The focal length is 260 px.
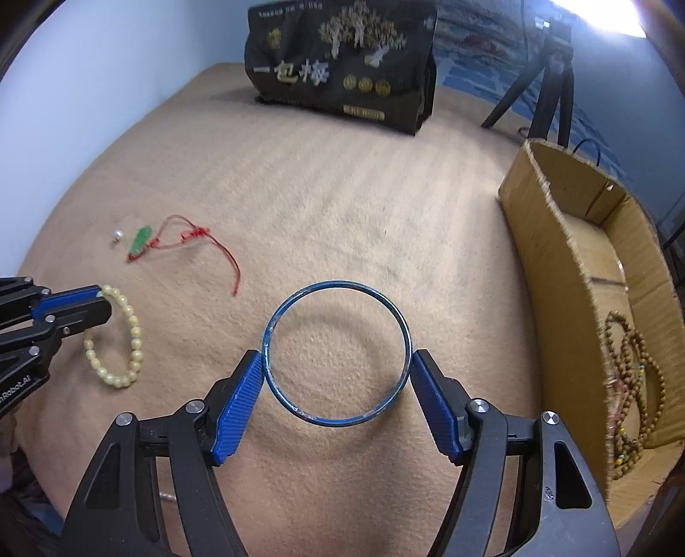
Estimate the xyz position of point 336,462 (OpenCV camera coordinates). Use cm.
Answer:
(0.0, 8.7, 10.8)

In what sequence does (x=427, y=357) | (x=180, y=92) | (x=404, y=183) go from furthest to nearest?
(x=180, y=92), (x=404, y=183), (x=427, y=357)

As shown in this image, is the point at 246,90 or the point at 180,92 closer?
the point at 246,90

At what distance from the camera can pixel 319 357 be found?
133mm

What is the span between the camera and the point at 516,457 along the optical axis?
0.10 m

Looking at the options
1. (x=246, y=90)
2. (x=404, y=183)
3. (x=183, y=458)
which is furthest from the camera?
(x=246, y=90)

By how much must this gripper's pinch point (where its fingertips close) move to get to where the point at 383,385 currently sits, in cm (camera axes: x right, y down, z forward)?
(2.2, 1.4, -0.4)

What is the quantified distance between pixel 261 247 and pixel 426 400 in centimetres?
13.3

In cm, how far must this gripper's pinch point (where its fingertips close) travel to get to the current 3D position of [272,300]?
5.1

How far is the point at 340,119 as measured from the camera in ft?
0.82

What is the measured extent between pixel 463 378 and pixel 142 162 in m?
0.39

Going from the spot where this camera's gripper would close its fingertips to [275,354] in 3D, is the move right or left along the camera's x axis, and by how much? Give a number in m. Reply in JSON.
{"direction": "left", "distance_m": 0.034}

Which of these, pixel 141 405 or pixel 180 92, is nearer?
pixel 141 405

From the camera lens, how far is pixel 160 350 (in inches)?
5.33

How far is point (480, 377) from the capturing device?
124 mm

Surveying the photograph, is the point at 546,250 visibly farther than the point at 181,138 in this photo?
No

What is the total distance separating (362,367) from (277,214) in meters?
0.12

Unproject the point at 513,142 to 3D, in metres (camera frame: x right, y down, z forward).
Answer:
(0.228, -0.183, 0.246)

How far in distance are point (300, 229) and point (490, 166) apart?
201 mm

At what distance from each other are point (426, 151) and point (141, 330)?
0.919 feet

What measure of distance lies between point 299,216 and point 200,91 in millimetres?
412

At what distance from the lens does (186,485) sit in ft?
0.13

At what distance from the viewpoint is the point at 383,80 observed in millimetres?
196

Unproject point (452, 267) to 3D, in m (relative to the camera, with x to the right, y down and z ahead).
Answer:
(0.074, -0.011, 0.157)

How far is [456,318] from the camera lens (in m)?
0.14

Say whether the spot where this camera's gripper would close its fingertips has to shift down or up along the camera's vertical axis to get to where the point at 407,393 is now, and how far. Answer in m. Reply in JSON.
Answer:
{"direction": "down", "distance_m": 0.019}

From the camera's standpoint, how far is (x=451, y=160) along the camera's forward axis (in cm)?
21.3
